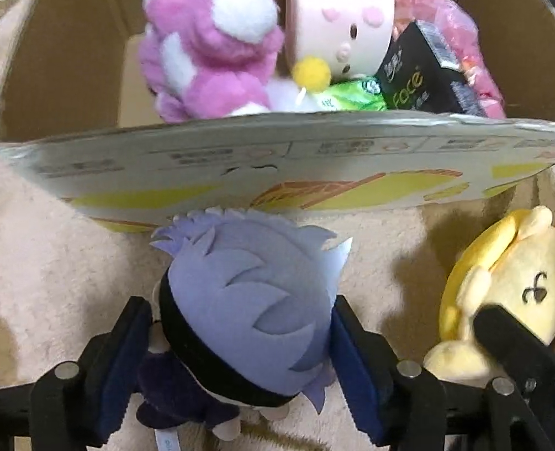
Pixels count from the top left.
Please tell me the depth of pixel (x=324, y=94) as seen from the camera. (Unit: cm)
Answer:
About 16.7 cm
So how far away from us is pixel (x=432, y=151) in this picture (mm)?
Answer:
About 100 mm
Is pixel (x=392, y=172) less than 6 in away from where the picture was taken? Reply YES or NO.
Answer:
YES
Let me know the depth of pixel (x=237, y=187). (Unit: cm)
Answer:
About 11.3 cm
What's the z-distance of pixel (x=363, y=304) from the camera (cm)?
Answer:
About 17.4 cm
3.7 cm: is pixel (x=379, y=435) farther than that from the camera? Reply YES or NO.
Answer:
YES
